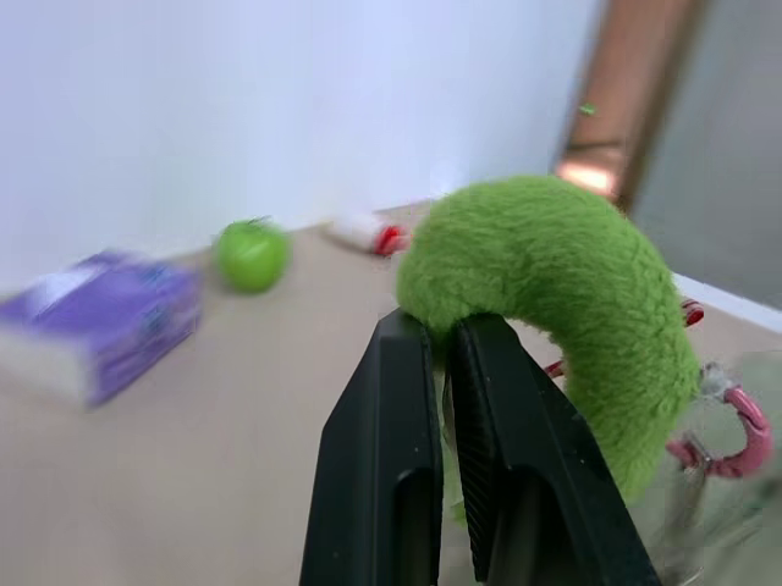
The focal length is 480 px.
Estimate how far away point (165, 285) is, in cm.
39.0
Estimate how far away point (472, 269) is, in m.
0.084
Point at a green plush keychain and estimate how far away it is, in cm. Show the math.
Location: (562, 293)
Edges: (440, 200), (684, 409)
Apparent size = √((684 - 440)² + (409 - 200)²) = 321 px
Actual size ≈ 5.8 cm
Distance = focal length · actual size / apparent size = 480 · 5.8 / 321 = 8.7 cm
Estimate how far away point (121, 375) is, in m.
0.354
